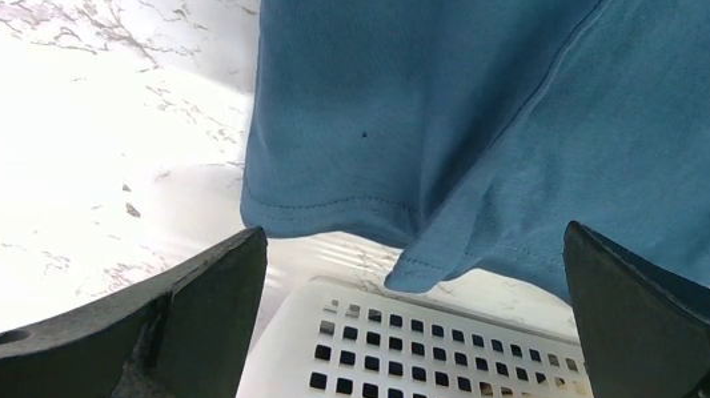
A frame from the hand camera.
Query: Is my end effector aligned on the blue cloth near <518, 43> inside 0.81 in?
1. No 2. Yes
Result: 1
